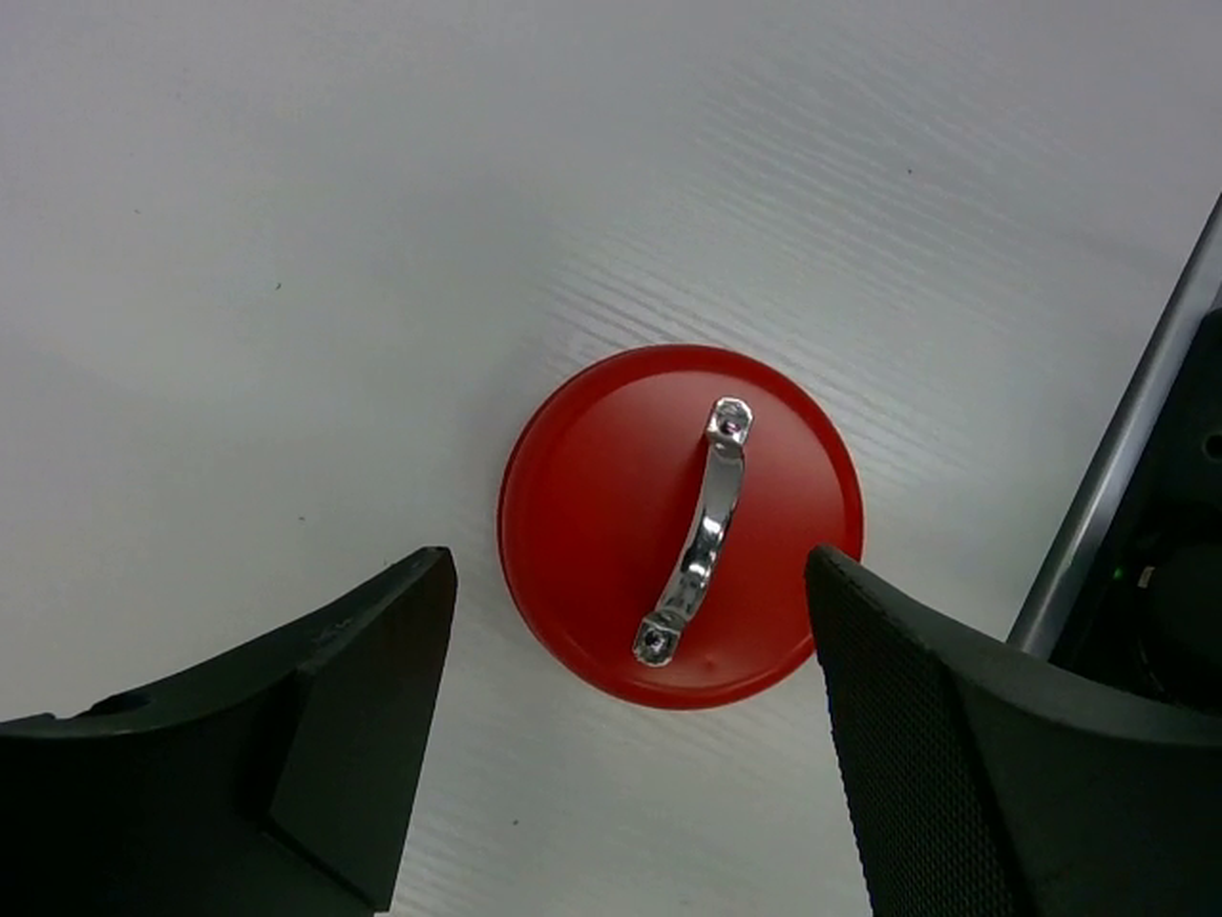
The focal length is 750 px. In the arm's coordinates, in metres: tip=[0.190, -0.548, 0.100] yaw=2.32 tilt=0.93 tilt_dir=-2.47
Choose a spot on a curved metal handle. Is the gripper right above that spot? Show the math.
Curved metal handle: pixel (694, 530)
Where the gripper would land: (605, 539)
Gap right in the picture: about 0.023 m
Gap up in the picture: about 0.003 m
Picture right, in the arm's axes = (cos(yaw), sin(yaw)) = (cos(2.32), sin(2.32)) = (-0.681, 0.732)
Picture up, in the arm's axes = (-sin(yaw), cos(yaw)) = (-0.732, -0.681)
Move = gap right * picture right + gap up * picture up = 0.023 * (-0.681, 0.732) + 0.003 * (-0.732, -0.681) = (-0.018, 0.015) m
Target = tip + move = (0.190, -0.548) + (-0.018, 0.015) = (0.172, -0.533) m
Length of the move = sqrt((-0.018)^2 + 0.015^2) = 0.023 m
Lined up (within 0.02 m)? 0.023 >= 0.02, so no
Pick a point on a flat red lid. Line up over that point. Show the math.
Flat red lid: pixel (592, 516)
Where the gripper would land: (605, 539)
Gap right in the picture: about -0.003 m
Gap up in the picture: about 0.007 m
Picture right, in the arm's axes = (cos(yaw), sin(yaw)) = (cos(2.32), sin(2.32)) = (-0.681, 0.732)
Picture up, in the arm's axes = (-sin(yaw), cos(yaw)) = (-0.732, -0.681)
Move = gap right * picture right + gap up * picture up = -0.003 * (-0.681, 0.732) + 0.007 * (-0.732, -0.681) = (-0.003, -0.007) m
Target = tip + move = (0.190, -0.548) + (-0.003, -0.007) = (0.187, -0.555) m
Length of the move = sqrt((-0.003)^2 + (-0.007)^2) = 0.008 m
Lined up already (within 0.02 m)? 0.008 < 0.02, so yes
